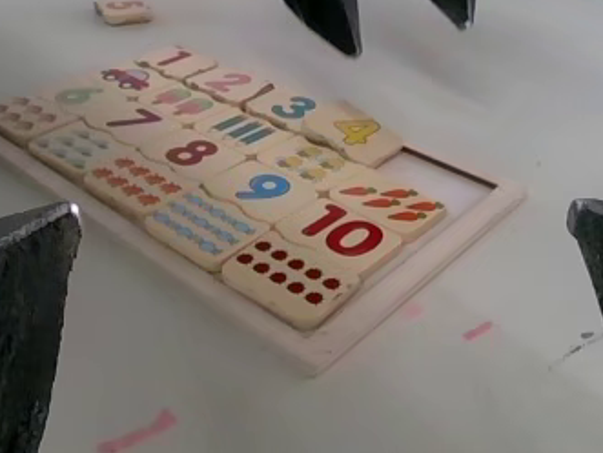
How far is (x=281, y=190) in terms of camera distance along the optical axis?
256 millimetres

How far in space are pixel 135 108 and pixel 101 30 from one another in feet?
0.380

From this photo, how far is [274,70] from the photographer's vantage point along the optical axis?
358mm

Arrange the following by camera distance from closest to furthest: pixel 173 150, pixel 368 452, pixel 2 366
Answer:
pixel 2 366 → pixel 368 452 → pixel 173 150

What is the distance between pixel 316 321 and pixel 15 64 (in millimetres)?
233

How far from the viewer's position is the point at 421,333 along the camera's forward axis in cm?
21.0

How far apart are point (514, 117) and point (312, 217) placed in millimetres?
135

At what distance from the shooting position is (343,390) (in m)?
0.191

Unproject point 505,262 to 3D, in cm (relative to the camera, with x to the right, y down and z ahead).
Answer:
(6.7, 1.2, 24.0)

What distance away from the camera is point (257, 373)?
19.3 centimetres

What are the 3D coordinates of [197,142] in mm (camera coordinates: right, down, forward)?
(-41, -33, 279)

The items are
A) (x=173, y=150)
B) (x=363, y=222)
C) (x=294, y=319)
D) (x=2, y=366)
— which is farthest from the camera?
(x=173, y=150)

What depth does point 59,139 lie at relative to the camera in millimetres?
276

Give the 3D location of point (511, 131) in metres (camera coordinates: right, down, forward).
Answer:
(0.091, -0.042, 0.316)

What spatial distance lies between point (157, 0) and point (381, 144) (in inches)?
8.71

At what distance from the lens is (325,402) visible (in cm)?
18.7

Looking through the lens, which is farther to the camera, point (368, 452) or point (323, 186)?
point (323, 186)

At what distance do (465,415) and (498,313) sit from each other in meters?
0.043

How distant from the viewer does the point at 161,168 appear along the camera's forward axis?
263 millimetres

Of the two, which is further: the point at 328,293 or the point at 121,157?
the point at 121,157

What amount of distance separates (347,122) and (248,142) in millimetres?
45

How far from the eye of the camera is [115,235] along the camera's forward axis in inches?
9.21

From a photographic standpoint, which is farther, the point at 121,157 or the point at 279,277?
the point at 121,157
